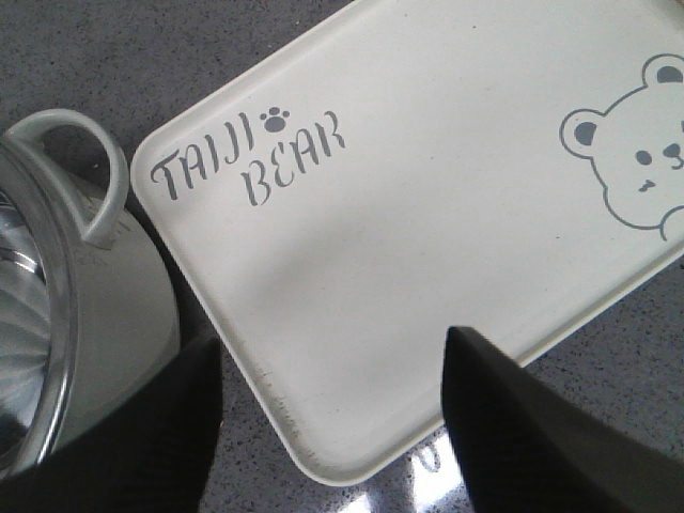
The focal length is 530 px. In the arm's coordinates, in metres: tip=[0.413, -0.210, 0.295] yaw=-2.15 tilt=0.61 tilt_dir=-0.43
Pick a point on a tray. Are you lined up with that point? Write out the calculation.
Tray: at (431, 166)
Spot straight below the gripper: (357, 357)
Offset right in the image ≈ 0.050 m
Offset up in the image ≈ 0.126 m
Image right, in the arm's axes = (cos(yaw), sin(yaw)) = (cos(-2.15), sin(-2.15)) = (-0.547, -0.837)
Image up, in the arm's axes = (-sin(yaw), cos(yaw)) = (0.837, -0.547)
Move = offset right · image right + offset up · image up = 0.050 · (-0.547, -0.837) + 0.126 · (0.837, -0.547) = (0.078, -0.111) m
Goal = tip + move = (0.413, -0.210) + (0.078, -0.111) = (0.491, -0.321) m
Length of the move = √(0.078² + (-0.111)²) = 0.136 m
Lined up (within 0.02 m)? 0.136 ≥ 0.02, so no
